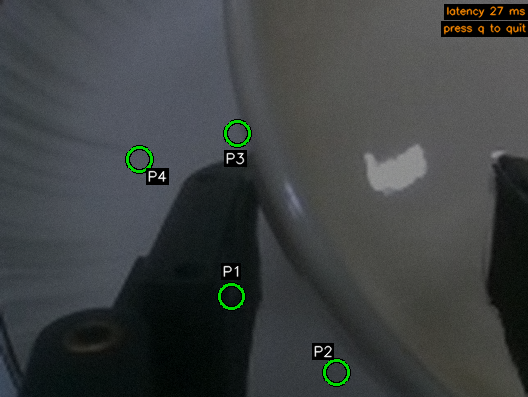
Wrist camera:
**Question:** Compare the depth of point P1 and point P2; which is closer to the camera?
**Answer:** point P1

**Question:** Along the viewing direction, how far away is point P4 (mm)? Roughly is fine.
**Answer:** 128 mm

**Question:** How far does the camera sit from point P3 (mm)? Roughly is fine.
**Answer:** 129 mm

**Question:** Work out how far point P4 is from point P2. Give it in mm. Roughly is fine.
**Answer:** 52 mm

